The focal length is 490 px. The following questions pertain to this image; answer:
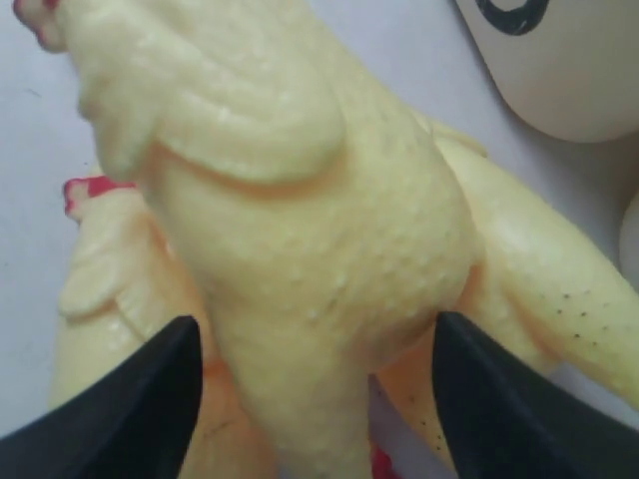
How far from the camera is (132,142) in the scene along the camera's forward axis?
0.317 ft

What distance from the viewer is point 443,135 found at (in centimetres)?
17.3

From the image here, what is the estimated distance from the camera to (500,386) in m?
0.083

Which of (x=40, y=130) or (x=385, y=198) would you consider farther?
(x=40, y=130)

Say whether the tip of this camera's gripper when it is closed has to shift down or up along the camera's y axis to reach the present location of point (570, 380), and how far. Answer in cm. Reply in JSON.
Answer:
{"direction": "down", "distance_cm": 4.2}

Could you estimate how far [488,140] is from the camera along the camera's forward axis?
246 millimetres

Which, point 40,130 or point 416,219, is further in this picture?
point 40,130

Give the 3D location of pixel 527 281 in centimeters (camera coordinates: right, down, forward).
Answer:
(6.4, 1.9, 15.1)

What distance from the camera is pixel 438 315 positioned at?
4.54 inches

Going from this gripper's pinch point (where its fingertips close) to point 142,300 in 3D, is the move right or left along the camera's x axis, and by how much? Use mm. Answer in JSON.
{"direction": "left", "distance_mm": 49}

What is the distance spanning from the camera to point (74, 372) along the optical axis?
14.1 centimetres

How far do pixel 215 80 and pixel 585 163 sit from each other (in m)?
0.217

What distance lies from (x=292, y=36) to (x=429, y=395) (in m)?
0.128

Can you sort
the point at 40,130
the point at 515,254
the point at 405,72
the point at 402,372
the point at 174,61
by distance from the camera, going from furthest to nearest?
1. the point at 405,72
2. the point at 40,130
3. the point at 402,372
4. the point at 515,254
5. the point at 174,61

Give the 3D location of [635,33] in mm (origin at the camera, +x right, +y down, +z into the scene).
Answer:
(102, -59, 159)

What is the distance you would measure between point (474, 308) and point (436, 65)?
142 mm

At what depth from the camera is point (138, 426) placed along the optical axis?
0.080 metres

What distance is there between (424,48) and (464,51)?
2.1cm

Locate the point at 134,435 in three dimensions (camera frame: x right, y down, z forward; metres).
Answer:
(-0.029, 0.034, 0.079)

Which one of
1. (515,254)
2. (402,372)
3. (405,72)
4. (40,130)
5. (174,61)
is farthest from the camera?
(405,72)

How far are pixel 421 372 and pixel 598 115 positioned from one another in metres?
0.133

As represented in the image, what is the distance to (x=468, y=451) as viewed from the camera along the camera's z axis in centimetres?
9.8

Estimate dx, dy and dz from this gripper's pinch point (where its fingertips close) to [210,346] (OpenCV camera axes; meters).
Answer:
(-0.031, 0.006, 0.025)

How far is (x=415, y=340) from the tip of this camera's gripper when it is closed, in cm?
2.5

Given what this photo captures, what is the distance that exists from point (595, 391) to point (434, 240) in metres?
0.167

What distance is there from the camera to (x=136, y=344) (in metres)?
0.137
